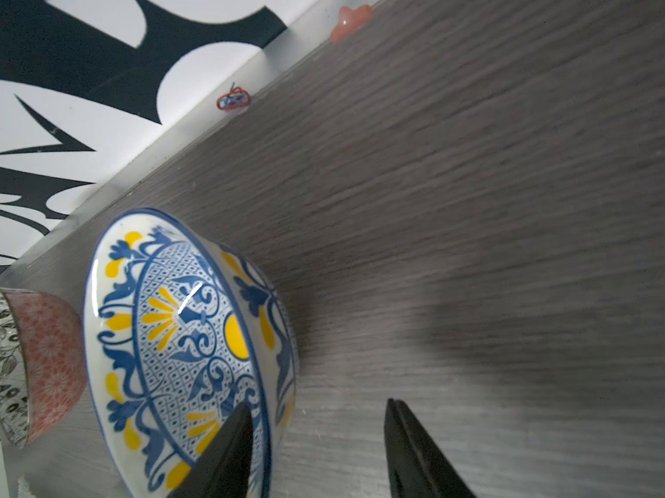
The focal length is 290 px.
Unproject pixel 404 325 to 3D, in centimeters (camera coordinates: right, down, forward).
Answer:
(2.8, 2.8, 11.8)

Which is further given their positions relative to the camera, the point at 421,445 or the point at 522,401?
the point at 522,401

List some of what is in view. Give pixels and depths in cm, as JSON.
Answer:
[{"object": "blue-patterned bowl", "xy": [174, 328], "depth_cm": 15.3}]

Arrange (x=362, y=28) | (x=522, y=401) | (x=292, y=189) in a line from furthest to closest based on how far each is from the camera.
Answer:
(x=292, y=189), (x=362, y=28), (x=522, y=401)

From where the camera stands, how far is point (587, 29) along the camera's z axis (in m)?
0.08

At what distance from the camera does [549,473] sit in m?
0.10

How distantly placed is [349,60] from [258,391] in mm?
122

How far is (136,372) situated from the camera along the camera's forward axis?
147 millimetres

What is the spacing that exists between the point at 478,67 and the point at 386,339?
0.10 metres

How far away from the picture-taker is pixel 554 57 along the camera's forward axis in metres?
0.09

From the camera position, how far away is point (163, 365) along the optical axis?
0.492ft

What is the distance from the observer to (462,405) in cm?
10.8

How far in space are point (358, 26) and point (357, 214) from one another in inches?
2.87

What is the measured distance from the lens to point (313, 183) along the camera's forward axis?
0.14 metres

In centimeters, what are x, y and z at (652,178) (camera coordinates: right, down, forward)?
(8.5, -1.8, 7.9)

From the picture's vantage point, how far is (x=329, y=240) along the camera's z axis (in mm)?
134

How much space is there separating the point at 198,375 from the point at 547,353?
15.0cm

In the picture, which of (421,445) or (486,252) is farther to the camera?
(486,252)
